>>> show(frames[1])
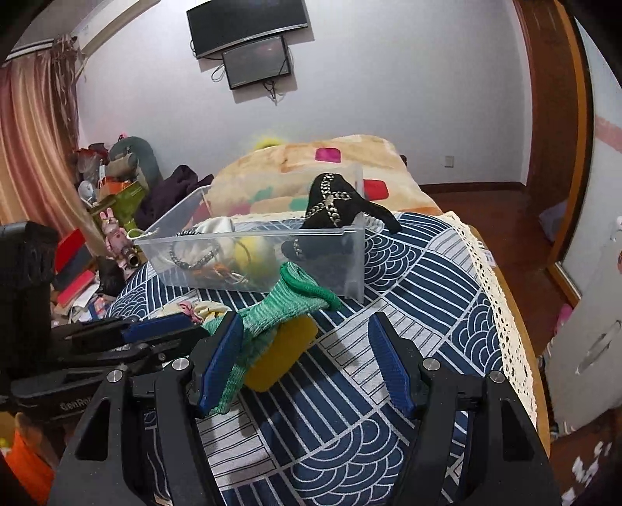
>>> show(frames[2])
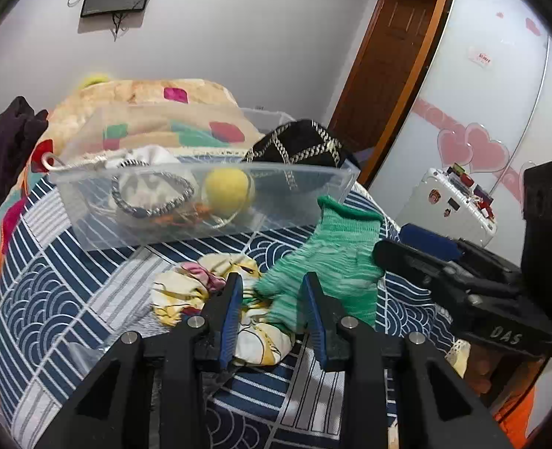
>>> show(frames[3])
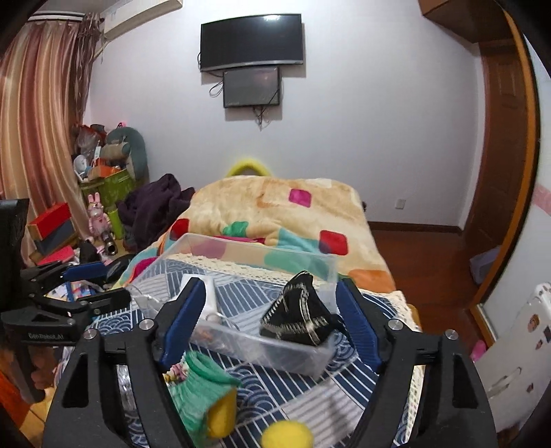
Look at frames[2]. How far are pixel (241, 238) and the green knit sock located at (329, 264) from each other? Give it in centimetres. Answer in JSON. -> {"answer_cm": 9.0}
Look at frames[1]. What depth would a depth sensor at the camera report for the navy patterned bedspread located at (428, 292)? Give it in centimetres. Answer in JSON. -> {"answer_cm": 19.2}
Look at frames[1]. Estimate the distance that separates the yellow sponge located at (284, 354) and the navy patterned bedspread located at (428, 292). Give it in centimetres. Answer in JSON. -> {"answer_cm": 13.4}
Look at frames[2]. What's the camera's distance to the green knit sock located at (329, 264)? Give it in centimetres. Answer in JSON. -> {"answer_cm": 13.9}
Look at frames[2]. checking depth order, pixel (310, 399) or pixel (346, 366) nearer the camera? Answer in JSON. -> {"answer": "pixel (346, 366)"}
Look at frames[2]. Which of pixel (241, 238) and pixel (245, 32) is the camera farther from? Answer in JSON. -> {"answer": "pixel (245, 32)"}
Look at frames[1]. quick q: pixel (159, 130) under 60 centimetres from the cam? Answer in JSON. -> {"answer": false}
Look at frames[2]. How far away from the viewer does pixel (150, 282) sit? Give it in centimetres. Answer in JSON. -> {"answer_cm": 14.2}
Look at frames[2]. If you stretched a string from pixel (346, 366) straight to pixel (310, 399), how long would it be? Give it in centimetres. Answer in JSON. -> {"answer_cm": 7.9}
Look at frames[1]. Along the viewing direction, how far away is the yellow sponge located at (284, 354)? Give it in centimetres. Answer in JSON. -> {"answer_cm": 14.7}
